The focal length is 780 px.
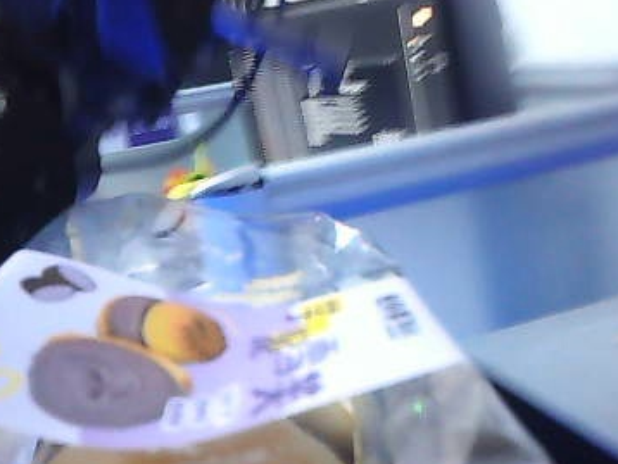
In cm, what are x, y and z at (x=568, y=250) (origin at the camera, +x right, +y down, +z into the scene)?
(22.4, 1.7, 69.6)

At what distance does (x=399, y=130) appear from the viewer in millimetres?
1246

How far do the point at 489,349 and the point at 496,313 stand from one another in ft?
0.75

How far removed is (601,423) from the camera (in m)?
0.37

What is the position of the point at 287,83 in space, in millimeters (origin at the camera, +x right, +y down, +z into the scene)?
(-37, -249, 1331)

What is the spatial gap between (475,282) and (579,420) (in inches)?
11.63

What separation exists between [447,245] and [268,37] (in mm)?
398

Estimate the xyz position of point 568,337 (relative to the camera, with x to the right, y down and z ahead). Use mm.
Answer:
(149, 61, 462)

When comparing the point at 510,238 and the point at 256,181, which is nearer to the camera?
the point at 256,181

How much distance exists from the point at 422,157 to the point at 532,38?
2.247 feet

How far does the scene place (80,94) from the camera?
0.32 metres

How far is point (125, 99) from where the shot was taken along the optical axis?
0.31 metres

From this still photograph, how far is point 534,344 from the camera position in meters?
0.46

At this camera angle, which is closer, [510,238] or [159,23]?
[159,23]

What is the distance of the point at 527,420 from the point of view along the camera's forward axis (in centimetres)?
39.7

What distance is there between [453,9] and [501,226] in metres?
0.18

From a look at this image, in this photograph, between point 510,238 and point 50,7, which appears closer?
point 50,7

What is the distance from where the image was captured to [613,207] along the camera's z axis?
27.73 inches

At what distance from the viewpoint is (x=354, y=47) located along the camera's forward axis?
128.8 cm

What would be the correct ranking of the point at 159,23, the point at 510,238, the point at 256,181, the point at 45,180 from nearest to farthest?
the point at 159,23 → the point at 45,180 → the point at 256,181 → the point at 510,238

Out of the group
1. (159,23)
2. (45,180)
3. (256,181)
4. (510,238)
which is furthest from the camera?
(510,238)

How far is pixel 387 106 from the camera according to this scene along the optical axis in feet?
4.11

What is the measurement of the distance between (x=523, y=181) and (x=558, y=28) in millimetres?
576
